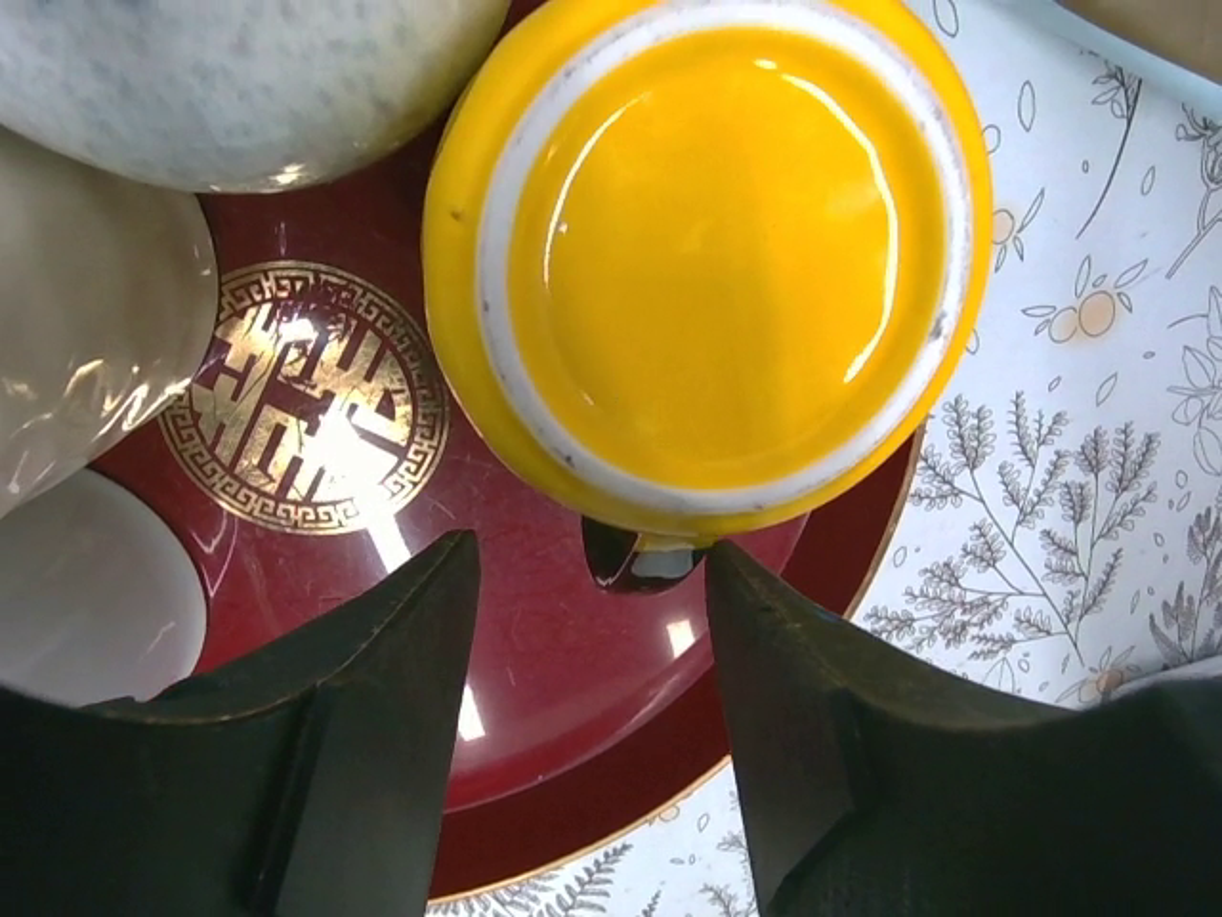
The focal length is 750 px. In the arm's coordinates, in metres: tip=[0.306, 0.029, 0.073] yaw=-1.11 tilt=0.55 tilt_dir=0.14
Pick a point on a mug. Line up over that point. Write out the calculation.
Mug: pixel (707, 211)
Where the gripper would land: (552, 460)
Error right in the image ~ 0.012 m
Error up in the image ~ 0.067 m
Image right, in the arm's axes = (cos(yaw), sin(yaw)) = (cos(-1.11), sin(-1.11)) = (0.445, -0.896)
Image up, in the arm's axes = (-sin(yaw), cos(yaw)) = (0.896, 0.445)
Move = error right * image right + error up * image up = 0.012 * (0.445, -0.896) + 0.067 * (0.896, 0.445) = (0.065, 0.019) m
Goal = tip + move = (0.306, 0.029) + (0.065, 0.019) = (0.371, 0.048) m
Distance to move = sqrt(0.065**2 + 0.019**2) = 0.068 m
Lined up already (within 0.02 m)? 0.068 >= 0.02, so no
